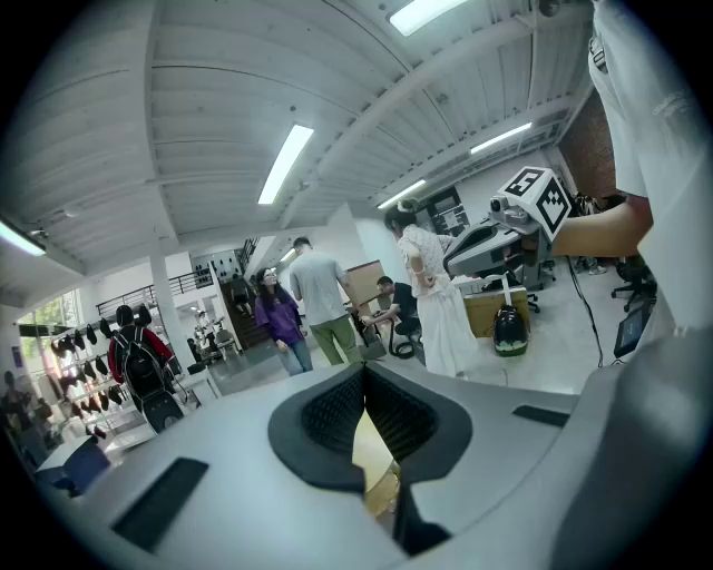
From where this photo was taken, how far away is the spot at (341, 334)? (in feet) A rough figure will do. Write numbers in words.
Five feet
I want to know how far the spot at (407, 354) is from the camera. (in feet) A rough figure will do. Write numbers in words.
Six feet
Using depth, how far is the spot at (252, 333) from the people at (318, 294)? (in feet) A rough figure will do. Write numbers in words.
Fourteen feet
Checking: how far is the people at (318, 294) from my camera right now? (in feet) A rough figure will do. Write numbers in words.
Five feet
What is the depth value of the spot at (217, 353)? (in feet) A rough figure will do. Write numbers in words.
Twelve feet
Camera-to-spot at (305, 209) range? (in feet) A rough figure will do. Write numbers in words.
Eleven feet
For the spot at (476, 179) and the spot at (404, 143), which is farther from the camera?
The spot at (476, 179)
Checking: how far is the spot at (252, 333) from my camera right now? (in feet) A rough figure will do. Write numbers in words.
Fourteen feet
